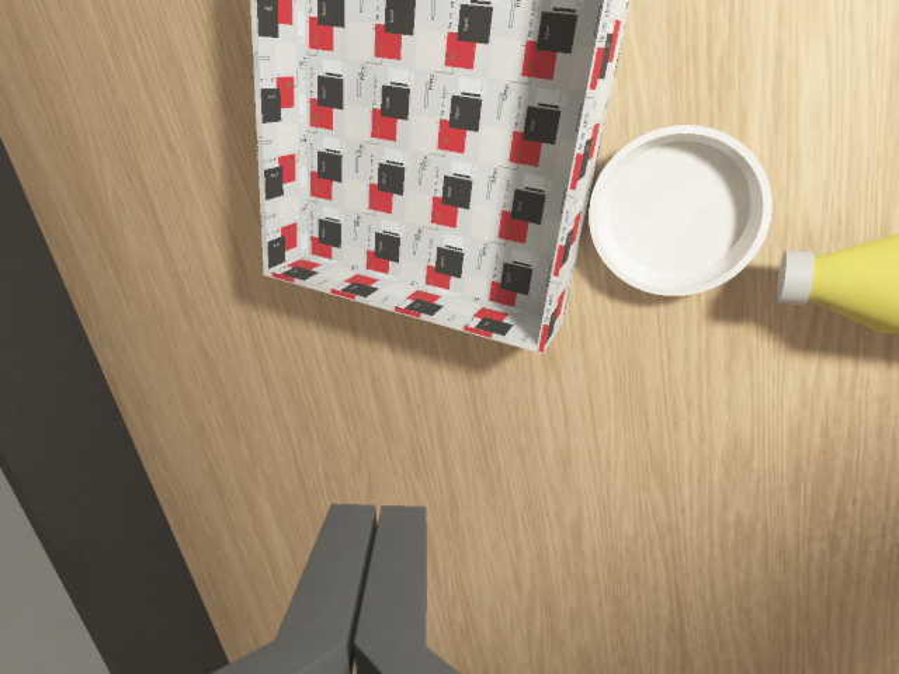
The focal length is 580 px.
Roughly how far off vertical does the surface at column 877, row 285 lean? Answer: 64 degrees.
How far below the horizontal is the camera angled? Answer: 57 degrees.
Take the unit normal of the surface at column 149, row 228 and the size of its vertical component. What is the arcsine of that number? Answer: 90 degrees.
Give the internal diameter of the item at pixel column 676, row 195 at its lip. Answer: 9 cm.
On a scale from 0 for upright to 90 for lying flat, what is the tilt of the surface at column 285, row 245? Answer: 0 degrees.
